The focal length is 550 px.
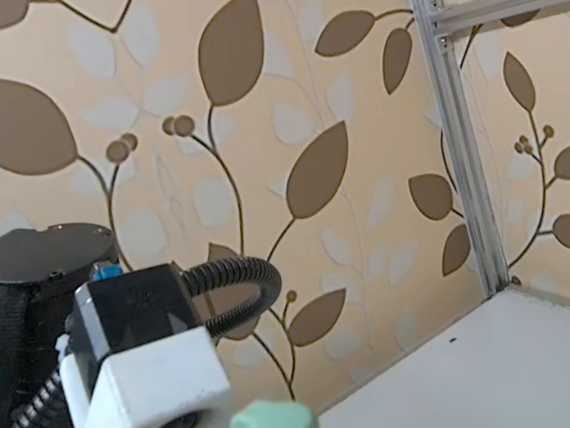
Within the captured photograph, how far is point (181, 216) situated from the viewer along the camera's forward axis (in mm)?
735

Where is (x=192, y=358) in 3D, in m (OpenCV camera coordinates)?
(-0.025, 0.036, 0.151)

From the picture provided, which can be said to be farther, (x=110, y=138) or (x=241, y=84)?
(x=241, y=84)

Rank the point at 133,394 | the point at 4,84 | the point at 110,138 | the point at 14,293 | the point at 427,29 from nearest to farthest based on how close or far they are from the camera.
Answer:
the point at 133,394 → the point at 14,293 → the point at 4,84 → the point at 110,138 → the point at 427,29

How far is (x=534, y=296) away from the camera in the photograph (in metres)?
0.861

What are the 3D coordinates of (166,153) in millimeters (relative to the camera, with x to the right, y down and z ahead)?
(-155, -76, 717)

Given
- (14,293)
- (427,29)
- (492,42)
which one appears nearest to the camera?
(14,293)

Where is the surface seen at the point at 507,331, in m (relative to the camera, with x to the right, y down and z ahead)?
(0.315, 0.153, 0.800)

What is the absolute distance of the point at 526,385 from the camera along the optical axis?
69.2 centimetres

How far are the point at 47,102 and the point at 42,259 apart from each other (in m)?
0.474

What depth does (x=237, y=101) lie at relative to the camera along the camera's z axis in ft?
2.466

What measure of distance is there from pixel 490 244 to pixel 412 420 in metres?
0.358

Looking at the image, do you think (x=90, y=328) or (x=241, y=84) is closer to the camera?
(x=90, y=328)

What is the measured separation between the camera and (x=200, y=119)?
0.731 m

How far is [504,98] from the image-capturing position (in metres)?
0.813

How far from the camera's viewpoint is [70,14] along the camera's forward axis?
0.649 metres

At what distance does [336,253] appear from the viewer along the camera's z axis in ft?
2.776

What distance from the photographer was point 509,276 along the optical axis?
0.946m

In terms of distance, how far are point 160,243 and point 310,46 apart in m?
0.340

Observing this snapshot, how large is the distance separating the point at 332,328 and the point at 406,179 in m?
0.250

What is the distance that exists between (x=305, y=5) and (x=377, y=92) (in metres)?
0.170

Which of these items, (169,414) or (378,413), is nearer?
(169,414)

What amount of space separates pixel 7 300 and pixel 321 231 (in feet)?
2.074
